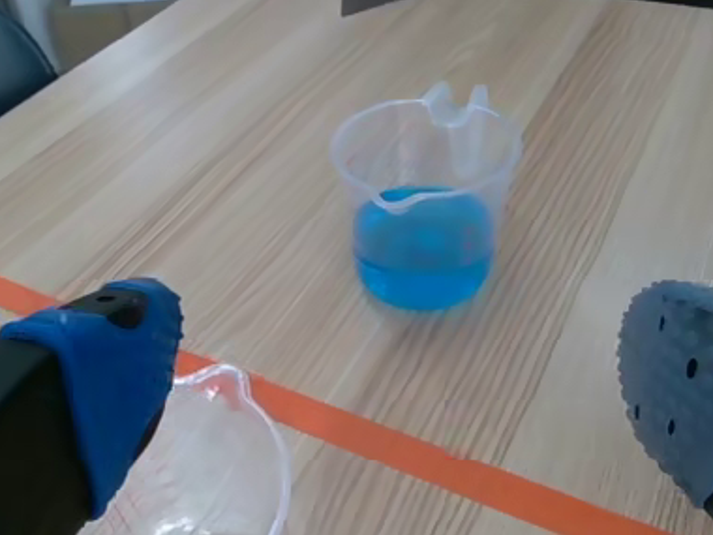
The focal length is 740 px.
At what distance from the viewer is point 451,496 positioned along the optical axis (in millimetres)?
318

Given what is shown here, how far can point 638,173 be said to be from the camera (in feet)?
1.615

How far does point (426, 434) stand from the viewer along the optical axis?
0.344 m

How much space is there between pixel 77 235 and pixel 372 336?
218 mm

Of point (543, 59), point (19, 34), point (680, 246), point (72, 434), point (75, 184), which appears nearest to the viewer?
point (72, 434)

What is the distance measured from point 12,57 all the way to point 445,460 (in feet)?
1.801

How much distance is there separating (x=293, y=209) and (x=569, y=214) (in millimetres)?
174

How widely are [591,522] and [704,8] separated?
54.1cm

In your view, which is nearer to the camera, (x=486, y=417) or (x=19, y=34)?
(x=486, y=417)

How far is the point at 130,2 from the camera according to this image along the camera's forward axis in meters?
2.180

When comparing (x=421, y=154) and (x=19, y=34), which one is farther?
(x=19, y=34)

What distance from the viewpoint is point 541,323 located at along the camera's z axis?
0.394 m

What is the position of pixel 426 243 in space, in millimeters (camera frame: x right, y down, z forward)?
(34, -11, 360)

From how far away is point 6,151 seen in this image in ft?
1.872

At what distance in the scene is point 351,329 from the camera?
399 millimetres

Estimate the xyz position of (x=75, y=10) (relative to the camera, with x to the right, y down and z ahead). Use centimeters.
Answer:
(-82.5, -75.4, 219.1)

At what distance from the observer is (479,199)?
13.71 inches

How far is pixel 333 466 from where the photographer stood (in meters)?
0.333

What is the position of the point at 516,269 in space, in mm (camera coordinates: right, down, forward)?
(92, 2, 428)

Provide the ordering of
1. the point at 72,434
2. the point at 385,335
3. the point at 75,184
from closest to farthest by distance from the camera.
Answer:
the point at 72,434 < the point at 385,335 < the point at 75,184

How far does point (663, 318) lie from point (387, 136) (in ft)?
1.033

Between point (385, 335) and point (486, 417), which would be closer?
point (486, 417)

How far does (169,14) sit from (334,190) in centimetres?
36.3
